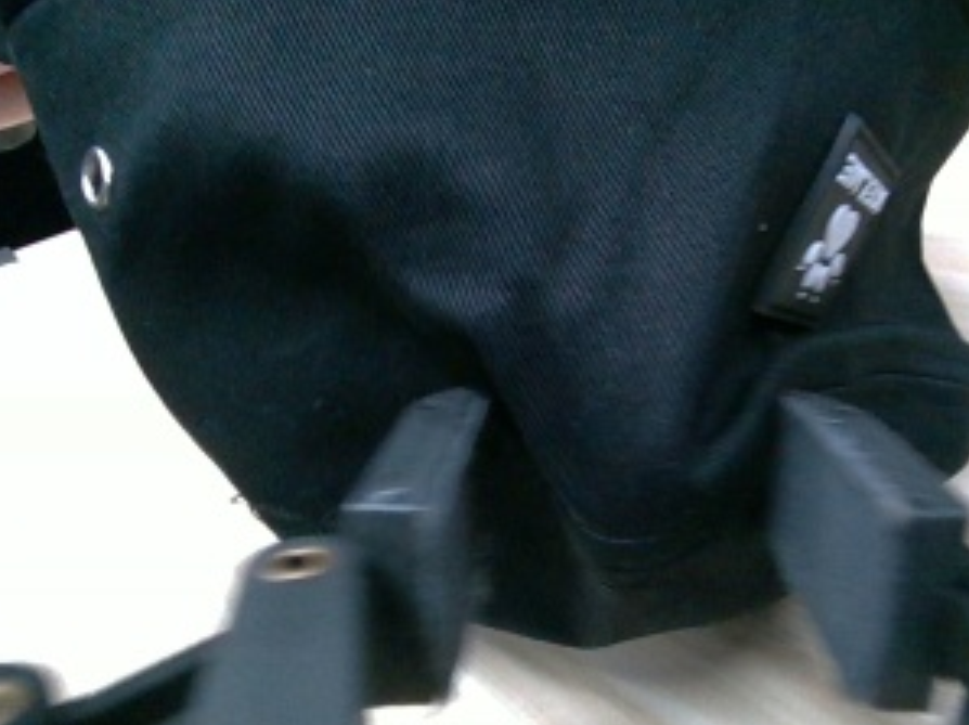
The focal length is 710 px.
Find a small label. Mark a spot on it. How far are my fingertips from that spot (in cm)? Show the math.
Where the fingertips would meet: pixel (614, 427), depth ≈ 11.2 cm
Small label: pixel (853, 186), depth ≈ 9.0 cm
Ahead = object depth - fingertip depth = 9.0 - 11.2 = -2.2 cm
Right of the fingertips ≈ 2.9 cm
Down from the fingertips ≈ -3.2 cm
Distance = √(ahead² + right² + down²) = √((-2.2)² + 2.9² + (-3.2)²) = 4.8 cm
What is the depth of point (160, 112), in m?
0.081
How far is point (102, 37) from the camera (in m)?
0.103
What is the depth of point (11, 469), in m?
0.276
